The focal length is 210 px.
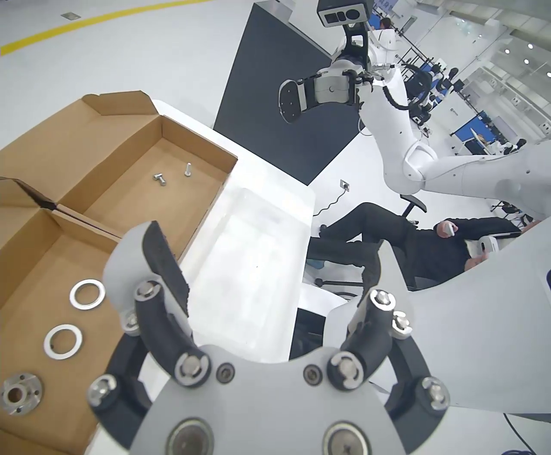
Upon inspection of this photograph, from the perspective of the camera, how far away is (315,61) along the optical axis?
889 millimetres

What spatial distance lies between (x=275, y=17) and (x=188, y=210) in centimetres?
93.8

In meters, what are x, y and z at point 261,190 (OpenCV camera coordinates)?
(-0.020, -0.119, 0.618)

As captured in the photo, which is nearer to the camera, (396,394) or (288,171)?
(396,394)

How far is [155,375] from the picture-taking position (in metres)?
0.32

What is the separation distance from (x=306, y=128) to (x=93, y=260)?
1.14 m

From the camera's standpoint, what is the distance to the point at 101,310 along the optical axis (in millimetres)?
328

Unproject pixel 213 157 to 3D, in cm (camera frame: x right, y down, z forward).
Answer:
(-14.8, -19.7, 55.2)

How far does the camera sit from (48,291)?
30.6 cm

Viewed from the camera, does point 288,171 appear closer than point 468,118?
Yes

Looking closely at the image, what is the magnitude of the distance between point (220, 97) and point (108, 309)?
7.127 ft

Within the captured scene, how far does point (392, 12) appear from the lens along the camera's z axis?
4417mm

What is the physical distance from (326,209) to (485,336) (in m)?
1.68

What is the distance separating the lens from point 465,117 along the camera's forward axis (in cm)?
511.7

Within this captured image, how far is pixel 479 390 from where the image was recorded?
25.8 centimetres

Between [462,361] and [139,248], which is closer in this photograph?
[139,248]

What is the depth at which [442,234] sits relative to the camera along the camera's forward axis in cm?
105.0

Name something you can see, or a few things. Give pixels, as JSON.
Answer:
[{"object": "rings", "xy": [63, 341]}, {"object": "flange", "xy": [21, 393]}]
